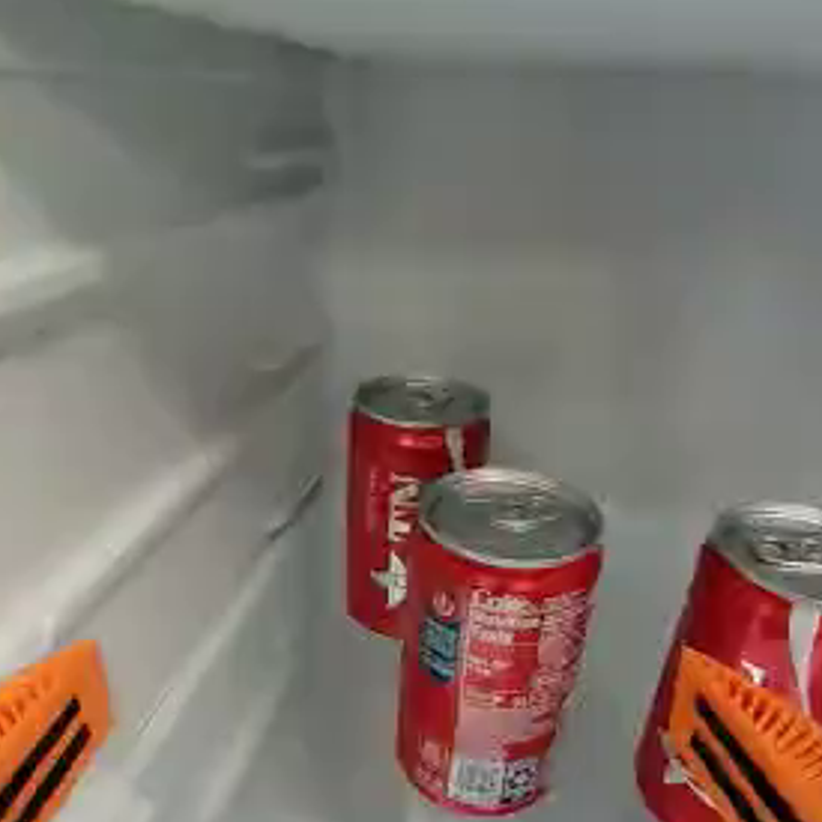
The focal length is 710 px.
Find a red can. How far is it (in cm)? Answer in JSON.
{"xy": [506, 554], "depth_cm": 19.0}
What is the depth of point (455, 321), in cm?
39.4
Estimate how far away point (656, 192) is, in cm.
34.7
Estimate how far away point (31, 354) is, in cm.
18.1
